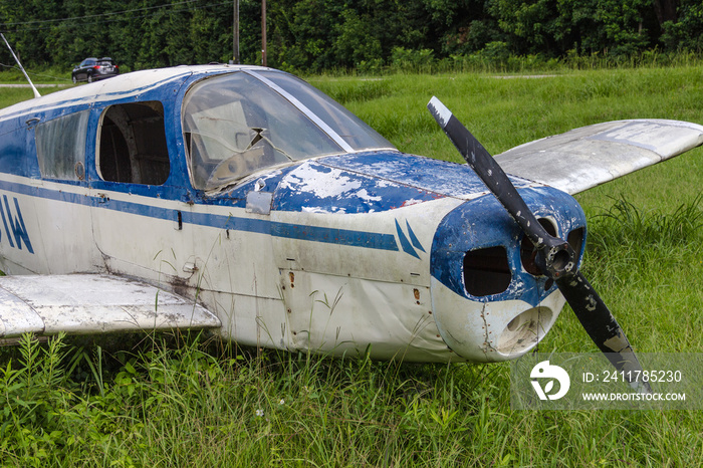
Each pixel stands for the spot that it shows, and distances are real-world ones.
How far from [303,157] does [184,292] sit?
114 cm

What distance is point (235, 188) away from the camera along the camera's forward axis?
3549 millimetres

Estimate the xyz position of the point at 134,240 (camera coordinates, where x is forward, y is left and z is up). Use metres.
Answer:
(4.18, 1.47, -0.04)

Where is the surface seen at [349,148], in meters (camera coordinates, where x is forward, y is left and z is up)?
(3.85, 0.01, 0.54)

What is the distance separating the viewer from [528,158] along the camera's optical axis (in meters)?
5.11

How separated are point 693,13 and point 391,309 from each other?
23232 millimetres

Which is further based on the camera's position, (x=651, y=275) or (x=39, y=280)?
(x=651, y=275)

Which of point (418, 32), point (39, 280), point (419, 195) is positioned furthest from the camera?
point (418, 32)

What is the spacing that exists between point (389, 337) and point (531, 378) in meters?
0.94

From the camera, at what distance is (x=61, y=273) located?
5.09 m

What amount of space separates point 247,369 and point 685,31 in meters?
23.5

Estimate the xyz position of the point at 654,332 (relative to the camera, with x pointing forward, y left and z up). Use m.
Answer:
(3.91, -1.92, -0.63)

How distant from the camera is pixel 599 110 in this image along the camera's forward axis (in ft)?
38.1

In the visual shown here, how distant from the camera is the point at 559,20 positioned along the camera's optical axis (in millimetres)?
24859

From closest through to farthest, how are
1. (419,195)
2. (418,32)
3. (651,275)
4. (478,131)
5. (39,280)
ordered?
(419,195)
(39,280)
(651,275)
(478,131)
(418,32)

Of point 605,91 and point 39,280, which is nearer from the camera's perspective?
point 39,280

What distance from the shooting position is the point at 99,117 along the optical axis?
178 inches

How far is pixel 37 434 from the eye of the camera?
3.04 m

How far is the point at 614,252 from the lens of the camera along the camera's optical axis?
17.8 ft

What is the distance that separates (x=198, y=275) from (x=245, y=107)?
1091 millimetres

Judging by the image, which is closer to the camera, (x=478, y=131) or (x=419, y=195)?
(x=419, y=195)

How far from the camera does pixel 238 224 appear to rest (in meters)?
3.46

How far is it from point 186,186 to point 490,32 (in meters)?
27.1
